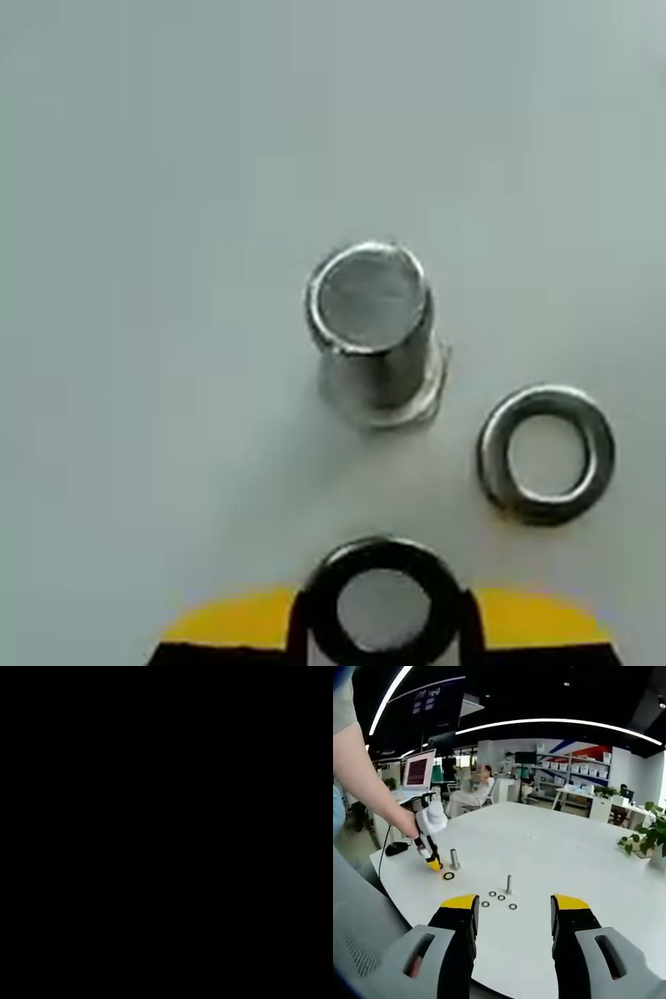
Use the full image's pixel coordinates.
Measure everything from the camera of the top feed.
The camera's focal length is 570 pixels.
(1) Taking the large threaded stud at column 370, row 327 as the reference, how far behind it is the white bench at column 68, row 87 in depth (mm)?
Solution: Approx. 115 mm
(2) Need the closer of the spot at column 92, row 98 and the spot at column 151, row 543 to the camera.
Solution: The spot at column 151, row 543
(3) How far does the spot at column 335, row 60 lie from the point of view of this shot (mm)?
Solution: Approx. 176 mm
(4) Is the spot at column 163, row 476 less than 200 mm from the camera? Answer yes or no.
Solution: Yes
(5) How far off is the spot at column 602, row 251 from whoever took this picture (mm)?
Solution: Approx. 147 mm
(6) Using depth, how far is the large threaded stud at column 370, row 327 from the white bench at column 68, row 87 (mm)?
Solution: Approx. 186 mm
